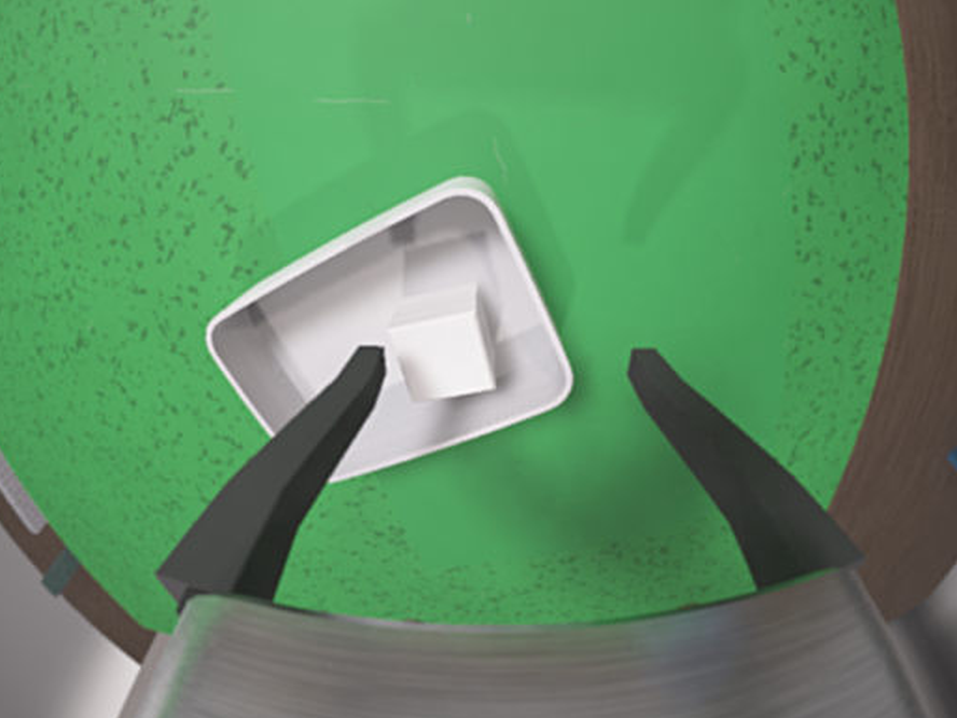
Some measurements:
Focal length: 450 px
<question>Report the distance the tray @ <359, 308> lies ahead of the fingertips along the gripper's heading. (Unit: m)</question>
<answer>0.047</answer>
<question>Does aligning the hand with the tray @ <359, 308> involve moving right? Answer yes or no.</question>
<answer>No</answer>
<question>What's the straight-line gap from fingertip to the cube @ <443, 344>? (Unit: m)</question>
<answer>0.027</answer>
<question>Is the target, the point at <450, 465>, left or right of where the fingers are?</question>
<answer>left</answer>
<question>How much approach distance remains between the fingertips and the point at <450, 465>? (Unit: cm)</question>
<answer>4.8</answer>
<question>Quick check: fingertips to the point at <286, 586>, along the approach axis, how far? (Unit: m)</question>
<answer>0.047</answer>
